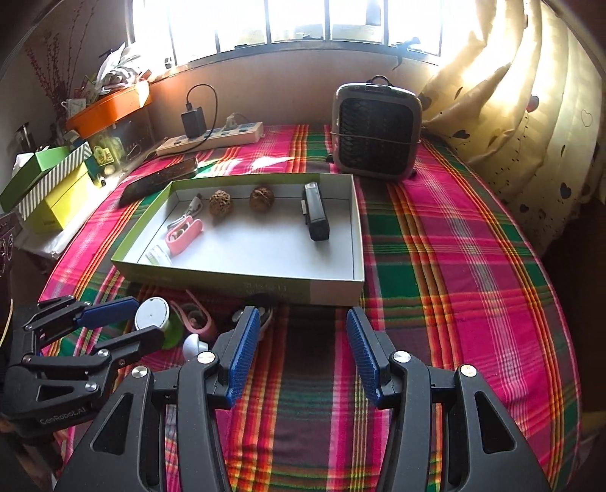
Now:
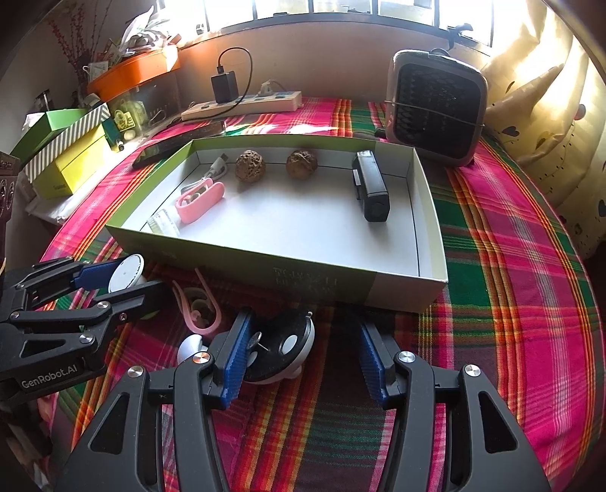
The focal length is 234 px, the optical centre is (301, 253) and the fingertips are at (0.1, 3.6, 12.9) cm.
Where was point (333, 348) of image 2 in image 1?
[290, 335]
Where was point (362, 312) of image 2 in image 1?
[311, 309]
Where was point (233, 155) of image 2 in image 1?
[207, 194]
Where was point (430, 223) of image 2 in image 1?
[358, 238]
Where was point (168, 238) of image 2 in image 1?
[164, 268]
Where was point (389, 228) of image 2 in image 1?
[331, 244]
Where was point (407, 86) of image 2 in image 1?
[348, 119]
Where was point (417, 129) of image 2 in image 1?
[358, 154]
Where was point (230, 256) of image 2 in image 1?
[211, 277]
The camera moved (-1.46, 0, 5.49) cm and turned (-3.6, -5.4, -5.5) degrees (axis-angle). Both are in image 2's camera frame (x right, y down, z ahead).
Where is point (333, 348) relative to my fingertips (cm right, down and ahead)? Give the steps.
Match in image 1: (290, 335)
Lens distortion: small
Without the rotation = (290, 335) rotated by (3.6, 5.4, 5.5) degrees = (305, 318)
Parallax in y = 318 - 348 = -30 px
Pixels from centre = 318 - 253 = 65 px
Depth = (focal length × move down - pixels from centre × move ahead) / parallax = (234 × 0 - 65 × 5.49) / (-30) = (0 - 356.85) / (-30) = -356.85 / (-30) = 11.9 cm
Right of the camera ≈ 1.7 cm
Down from the camera ≈ 5.1 cm
From the fingertips = (right, down, depth) - fingertips = (1.7, 5.1, 11.9) - (0.1, 3.6, 12.9) = (1.6, 1.5, -1.0) cm
Is that point where the fingertips would close? maybe
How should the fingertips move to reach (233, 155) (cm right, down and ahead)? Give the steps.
Match in image 1: (207, 194)
Lens distortion: too large to triangulate
Depth by eye ≈ 23.3 cm
Right of the camera ≈ -7.4 cm
Down from the camera ≈ -10.8 cm
From the fingertips = (right, down, depth) - fingertips = (-7.4, -10.8, 23.3) - (0.1, 3.6, 12.9) = (-7.5, -14.4, 10.4) cm
Is that point where the fingertips would close? no
